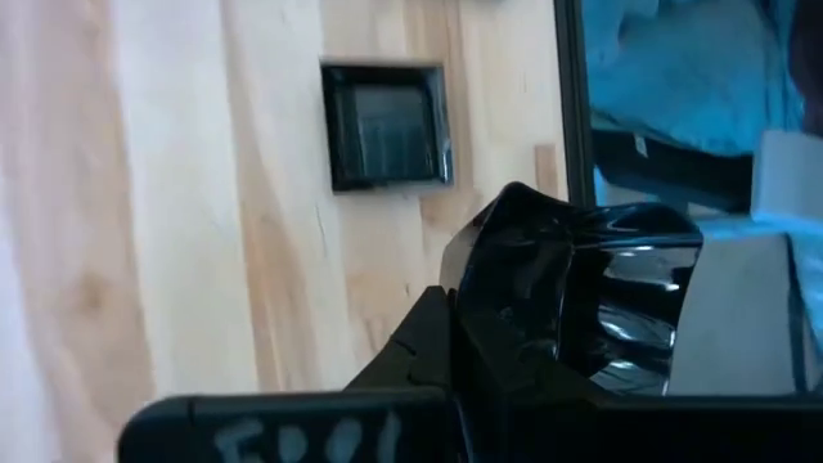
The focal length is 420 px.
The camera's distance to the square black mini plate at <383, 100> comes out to 208 mm.
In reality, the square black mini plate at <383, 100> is 62 mm wide.
